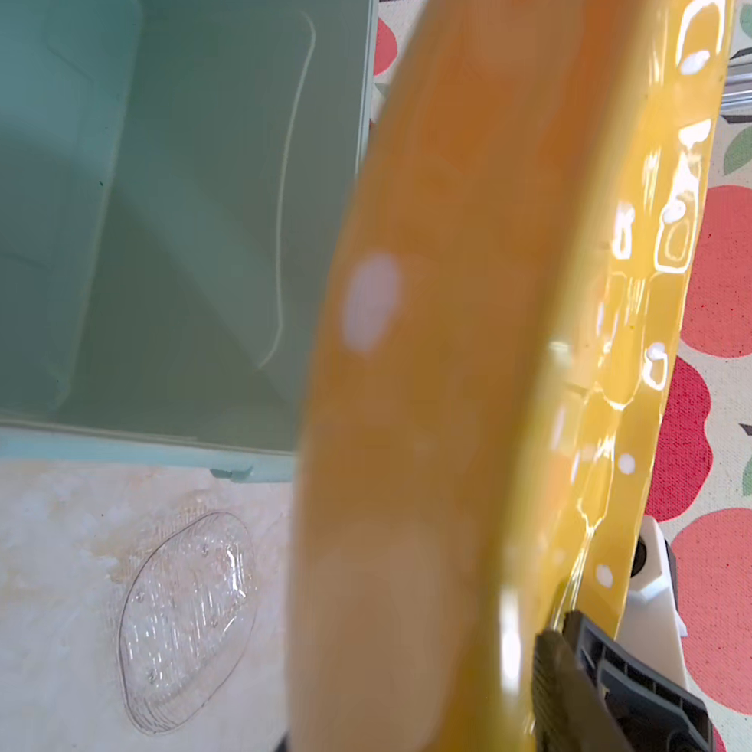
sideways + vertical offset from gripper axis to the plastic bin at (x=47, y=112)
0.255 m left, 0.073 m up
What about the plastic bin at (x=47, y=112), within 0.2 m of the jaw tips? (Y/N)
N
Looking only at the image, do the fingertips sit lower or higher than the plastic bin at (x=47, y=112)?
lower
